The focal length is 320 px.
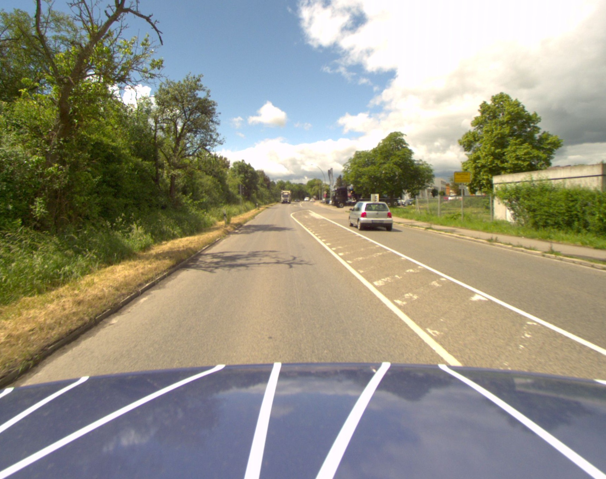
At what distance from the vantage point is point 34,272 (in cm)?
548

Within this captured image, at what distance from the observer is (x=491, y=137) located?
31.6 meters

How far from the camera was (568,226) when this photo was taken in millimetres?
13263

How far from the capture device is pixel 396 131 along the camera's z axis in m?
42.6

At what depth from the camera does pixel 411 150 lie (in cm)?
4269

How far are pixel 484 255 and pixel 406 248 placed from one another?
2197mm

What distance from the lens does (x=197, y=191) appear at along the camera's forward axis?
2606cm

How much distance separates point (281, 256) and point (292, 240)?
11.4 feet

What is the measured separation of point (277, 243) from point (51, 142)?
768 cm

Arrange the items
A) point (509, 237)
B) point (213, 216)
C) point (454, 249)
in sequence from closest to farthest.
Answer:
1. point (454, 249)
2. point (509, 237)
3. point (213, 216)

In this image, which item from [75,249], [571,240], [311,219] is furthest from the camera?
[311,219]

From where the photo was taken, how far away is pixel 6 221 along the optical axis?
674cm

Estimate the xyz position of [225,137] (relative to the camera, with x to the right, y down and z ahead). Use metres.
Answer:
(-4.88, -6.33, 19.10)

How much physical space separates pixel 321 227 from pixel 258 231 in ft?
11.5

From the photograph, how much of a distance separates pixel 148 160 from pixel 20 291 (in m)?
13.0

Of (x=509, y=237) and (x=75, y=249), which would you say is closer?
(x=75, y=249)

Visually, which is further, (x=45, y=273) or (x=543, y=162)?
(x=543, y=162)

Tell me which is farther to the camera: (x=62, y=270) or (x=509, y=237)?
(x=509, y=237)

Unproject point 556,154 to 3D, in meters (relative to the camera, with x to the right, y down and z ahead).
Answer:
(24.29, -8.36, 32.41)

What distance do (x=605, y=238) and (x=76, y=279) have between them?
52.6 ft

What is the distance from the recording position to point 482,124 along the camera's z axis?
3495 cm

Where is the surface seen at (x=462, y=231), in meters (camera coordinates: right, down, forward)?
(7.87, -0.48, 16.76)

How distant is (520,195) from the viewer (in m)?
15.6
